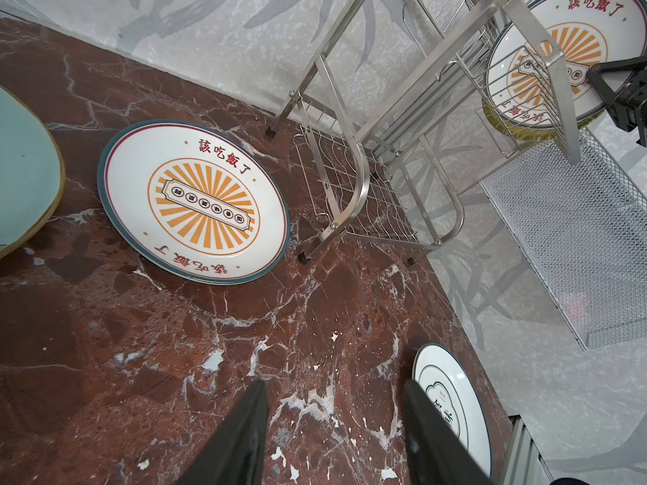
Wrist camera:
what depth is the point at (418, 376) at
roughly 42.3 centimeters

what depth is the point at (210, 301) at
roughly 28.4 centimeters

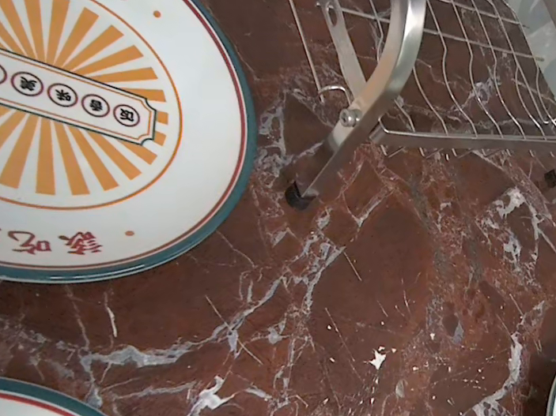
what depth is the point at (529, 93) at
roughly 56.4 centimeters

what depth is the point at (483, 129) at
roughly 49.0 centimeters

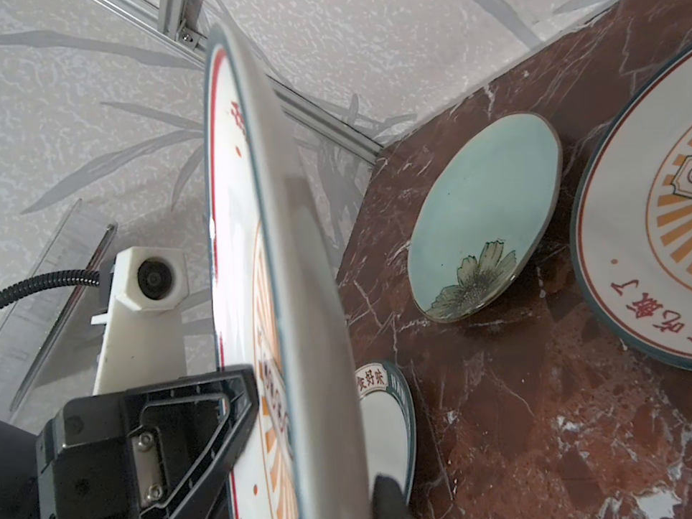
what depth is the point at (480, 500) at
roughly 34.4 centimeters

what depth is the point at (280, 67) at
roughly 77.8 centimeters

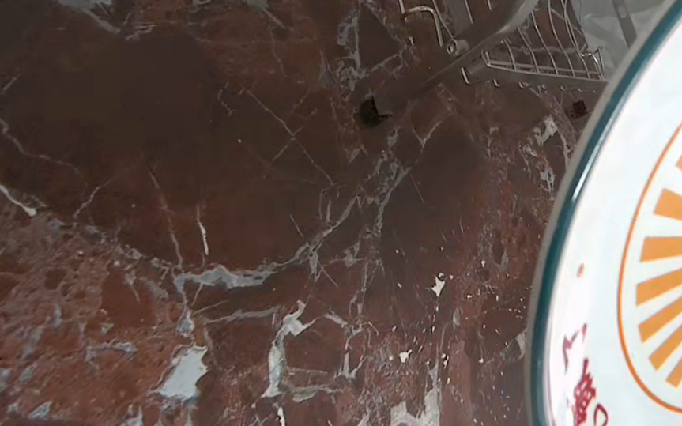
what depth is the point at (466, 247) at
roughly 35.9 centimeters

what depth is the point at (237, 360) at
roughly 24.7 centimeters

